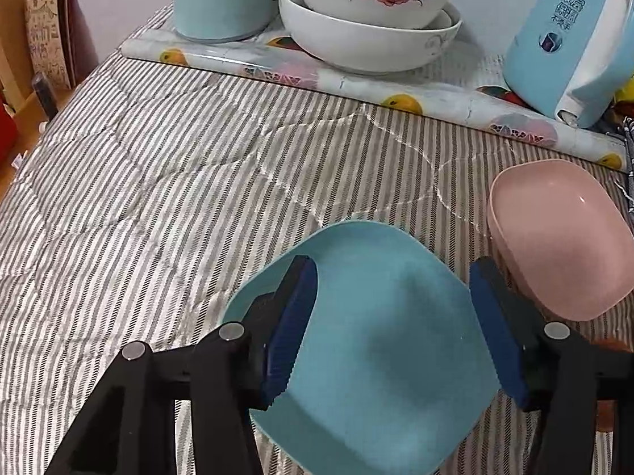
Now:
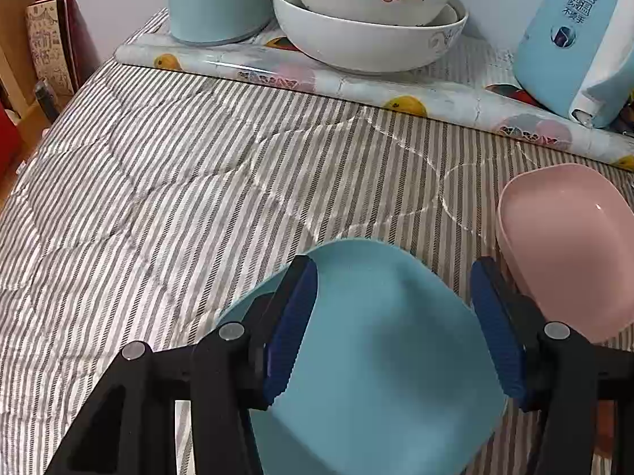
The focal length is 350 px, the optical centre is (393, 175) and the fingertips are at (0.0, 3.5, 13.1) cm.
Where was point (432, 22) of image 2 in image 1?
[428, 26]
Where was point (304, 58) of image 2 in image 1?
[307, 57]
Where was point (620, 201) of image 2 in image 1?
[603, 196]
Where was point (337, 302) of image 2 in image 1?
[341, 281]
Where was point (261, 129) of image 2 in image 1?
[266, 122]
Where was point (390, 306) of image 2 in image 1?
[390, 285]
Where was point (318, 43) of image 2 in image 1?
[321, 43]
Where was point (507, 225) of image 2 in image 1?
[498, 213]
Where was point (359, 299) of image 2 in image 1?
[362, 278]
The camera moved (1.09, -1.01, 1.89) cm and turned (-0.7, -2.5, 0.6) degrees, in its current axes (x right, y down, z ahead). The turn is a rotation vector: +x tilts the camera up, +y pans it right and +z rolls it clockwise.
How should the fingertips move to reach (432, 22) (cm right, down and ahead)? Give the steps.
Same point in image 1: (428, 26)
Lens distortion: too large to triangulate
Estimated depth ≈ 31.5 cm
Right of the camera ≈ 3.8 cm
Down from the camera ≈ -14.8 cm
Offset = (right, down, depth) − fingertips = (3.8, -14.8, 31.5) − (0.0, 3.5, 13.1) = (3.8, -18.3, 18.4) cm
If I closed now, would that point be between the fingertips? no
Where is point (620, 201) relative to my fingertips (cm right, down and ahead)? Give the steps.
Same point in image 1: (603, 196)
Lens distortion: too large to triangulate
Estimated depth ≈ 26.2 cm
Right of the camera ≈ 20.0 cm
Down from the camera ≈ 2.3 cm
Offset = (right, down, depth) − fingertips = (20.0, 2.3, 26.2) − (0.0, 3.5, 13.1) = (20.0, -1.2, 13.1) cm
If I closed now, would that point be between the fingertips? no
